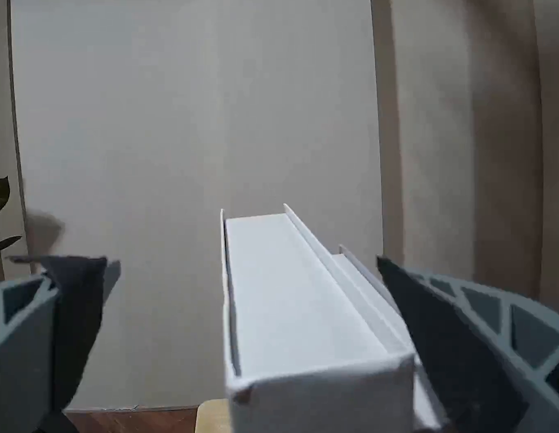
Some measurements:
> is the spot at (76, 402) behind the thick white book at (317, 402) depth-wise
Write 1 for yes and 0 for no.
1
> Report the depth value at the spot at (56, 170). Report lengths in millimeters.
1379 millimeters
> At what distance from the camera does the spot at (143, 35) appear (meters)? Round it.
1.31 meters
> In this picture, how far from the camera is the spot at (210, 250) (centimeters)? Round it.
150 centimeters
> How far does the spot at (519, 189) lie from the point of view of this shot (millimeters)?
1613 millimeters
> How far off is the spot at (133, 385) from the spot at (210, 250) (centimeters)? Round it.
64 centimeters
